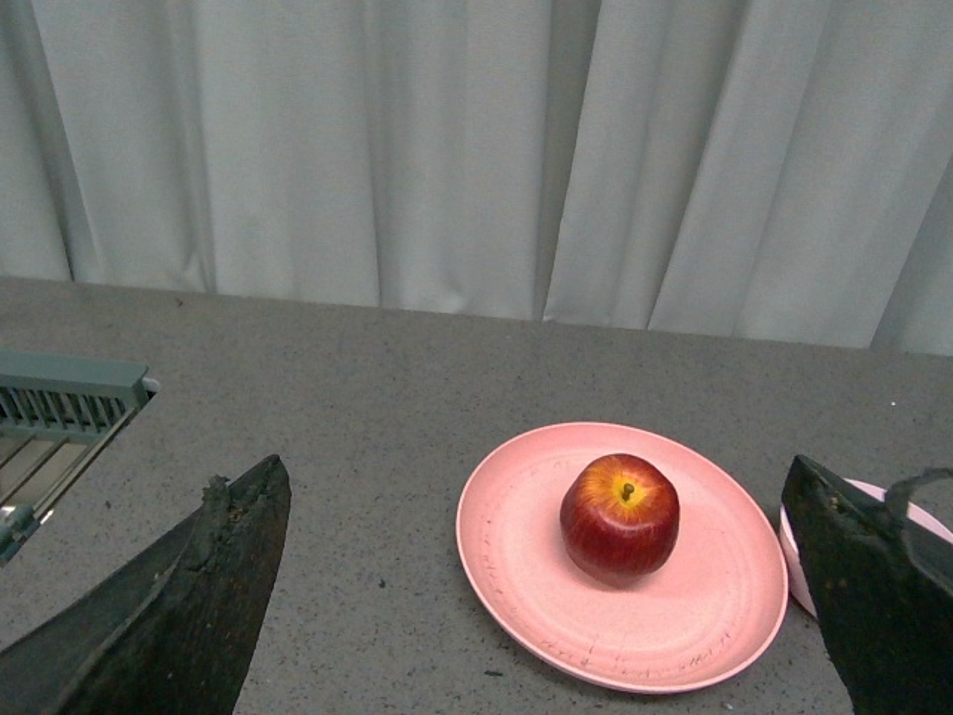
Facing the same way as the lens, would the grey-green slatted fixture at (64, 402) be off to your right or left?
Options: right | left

left

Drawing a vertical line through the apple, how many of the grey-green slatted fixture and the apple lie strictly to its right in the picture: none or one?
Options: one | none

none

